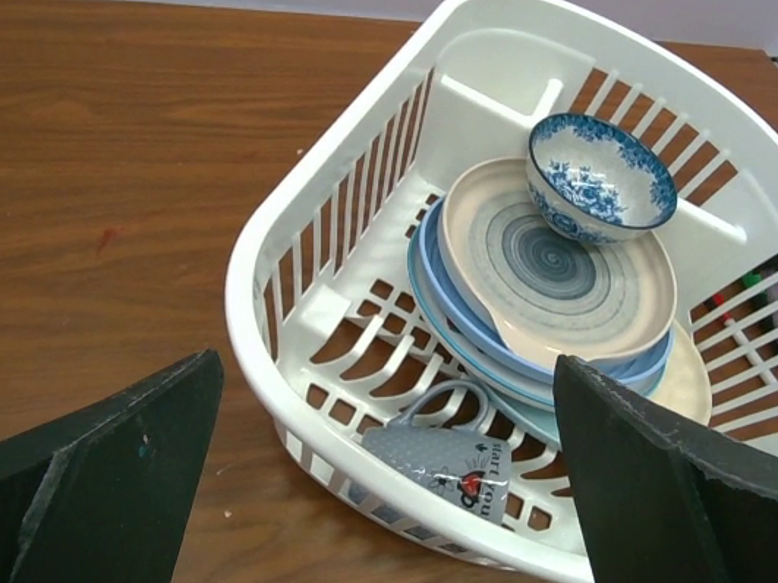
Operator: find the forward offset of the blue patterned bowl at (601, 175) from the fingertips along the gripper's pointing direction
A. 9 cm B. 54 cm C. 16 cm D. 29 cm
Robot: D
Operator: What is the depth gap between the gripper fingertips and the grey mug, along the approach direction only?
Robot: 6 cm
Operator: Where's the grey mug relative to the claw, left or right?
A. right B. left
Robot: A
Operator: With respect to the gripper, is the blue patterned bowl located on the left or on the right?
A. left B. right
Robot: B
